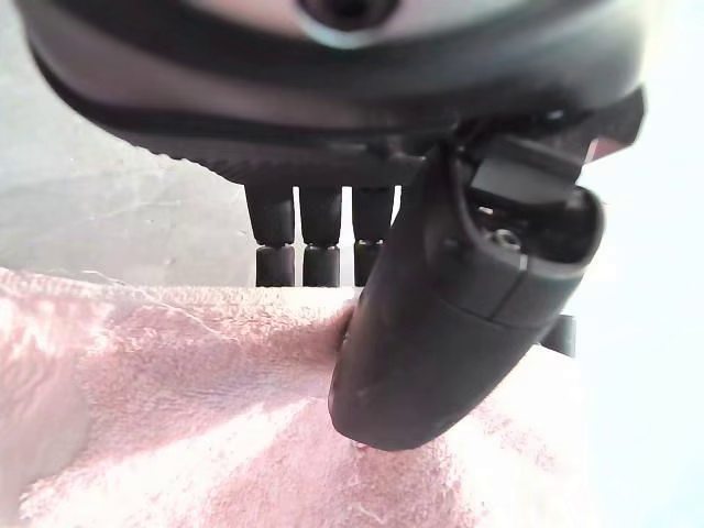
(1) Report the depth difference of the surface at (14, 452) with respect to the surface at (311, 183). Report lengths in centimetres. Tell me briefly.
Solution: Just about 3.5 cm.
(2) Straight-line distance, the surface at (72, 116) to the surface at (35, 452)? Report lengths in centimetres. Tell me briefly.
Solution: ~17.4 cm
(3) What's the camera's distance to the surface at (616, 330)? Report lengths in centimetres. Tell me briefly.
Solution: 21.5 cm or so.
